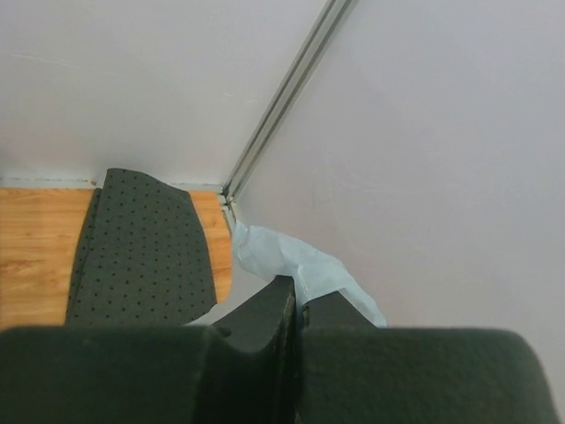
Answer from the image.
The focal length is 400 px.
**Question:** What distance separates the point at (232, 202) from the camera?
1. 92.3 cm
2. 59.1 cm
3. 37.8 cm
**Answer:** 1

**Question:** How far off is the point at (259, 177) from whoever took this picture?
1. 25.7 cm
2. 85.4 cm
3. 46.9 cm
**Answer:** 2

**Question:** Please compare the point at (290, 199) and the point at (454, 248) and say which is nearer to the camera.
1. the point at (454, 248)
2. the point at (290, 199)
**Answer:** 1

**Question:** Could you work out the distance between the point at (460, 324) and the point at (208, 225)?
1. 52.5 cm
2. 31.7 cm
**Answer:** 1

**Question:** For this image, determine the depth of the point at (208, 225).
1. 273.6 cm
2. 183.6 cm
3. 82.7 cm
4. 123.2 cm
**Answer:** 3

